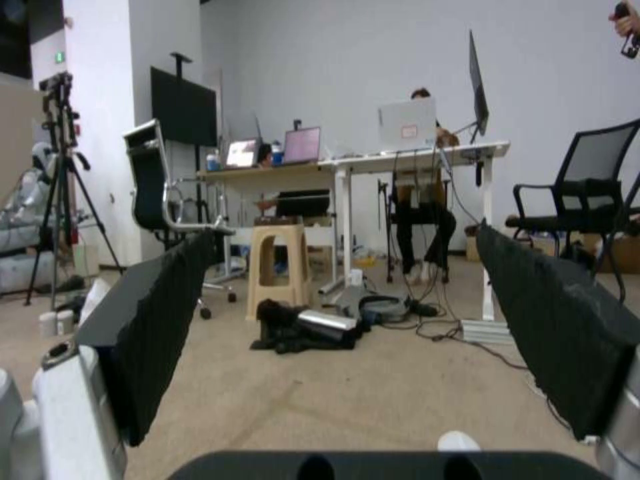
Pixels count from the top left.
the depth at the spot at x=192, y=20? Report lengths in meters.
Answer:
It's 4.13 meters away.
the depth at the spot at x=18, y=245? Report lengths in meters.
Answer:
It's 3.03 meters away.
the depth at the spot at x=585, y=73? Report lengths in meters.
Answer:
It's 3.25 meters away.
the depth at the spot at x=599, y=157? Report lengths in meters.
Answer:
It's 2.11 meters away.
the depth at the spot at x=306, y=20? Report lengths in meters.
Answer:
It's 4.65 meters away.
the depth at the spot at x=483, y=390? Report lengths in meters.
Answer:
It's 1.16 meters away.
